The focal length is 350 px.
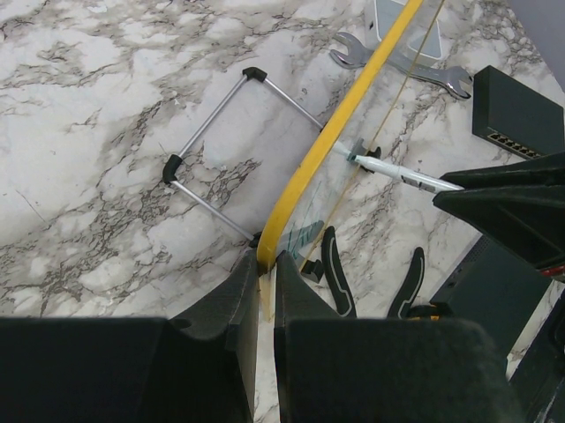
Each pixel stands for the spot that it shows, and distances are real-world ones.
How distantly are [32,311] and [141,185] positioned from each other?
122 mm

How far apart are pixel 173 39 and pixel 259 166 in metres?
0.148

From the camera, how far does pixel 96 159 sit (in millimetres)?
283

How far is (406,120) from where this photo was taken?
1.402 ft

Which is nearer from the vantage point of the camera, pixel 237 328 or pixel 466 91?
pixel 237 328

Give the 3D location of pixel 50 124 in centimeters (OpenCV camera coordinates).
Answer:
(-18.9, -7.4, 27.5)

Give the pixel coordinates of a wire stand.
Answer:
(213,145)

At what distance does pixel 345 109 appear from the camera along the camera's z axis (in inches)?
4.79

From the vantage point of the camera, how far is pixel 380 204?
38.5 centimetres

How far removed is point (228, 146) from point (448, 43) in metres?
0.375

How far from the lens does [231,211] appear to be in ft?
1.042

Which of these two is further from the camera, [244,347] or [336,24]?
[336,24]

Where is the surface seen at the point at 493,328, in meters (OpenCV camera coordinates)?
(0.230, 0.125, 0.379)

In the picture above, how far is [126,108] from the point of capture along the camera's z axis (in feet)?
0.986

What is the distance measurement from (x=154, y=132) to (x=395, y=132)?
27.2 cm

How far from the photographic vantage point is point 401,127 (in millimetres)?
421

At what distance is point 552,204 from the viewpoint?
7.47 inches

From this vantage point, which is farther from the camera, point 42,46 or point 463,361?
point 42,46
